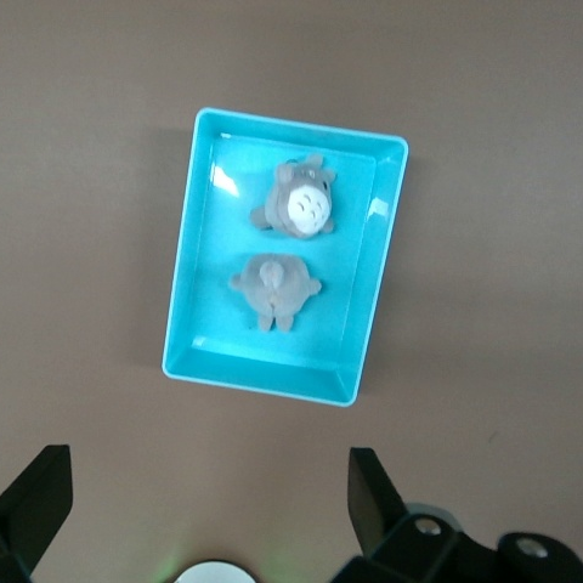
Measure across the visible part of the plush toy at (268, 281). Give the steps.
Physical span ≈ 9.1 cm
Edges: (248, 261), (298, 311)
Apparent span = √((298 - 248)² + (311 - 261)²) = 71 px
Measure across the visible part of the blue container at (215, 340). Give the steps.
Physical span ≈ 24.8 cm
Edges: (179, 242), (382, 273)
Apparent span = √((382 - 179)² + (273 - 242)²) = 205 px
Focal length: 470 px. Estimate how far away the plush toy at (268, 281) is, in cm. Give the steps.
Distance from the camera = focal length · physical span / apparent span = 470 · 9.1 / 71 = 60.2 cm
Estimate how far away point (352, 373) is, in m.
0.597
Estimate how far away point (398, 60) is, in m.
0.602
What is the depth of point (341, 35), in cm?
60.0
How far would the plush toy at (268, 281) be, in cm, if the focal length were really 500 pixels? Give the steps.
Distance from the camera = focal length · physical span / apparent span = 500 · 9.1 / 71 = 64.1 cm
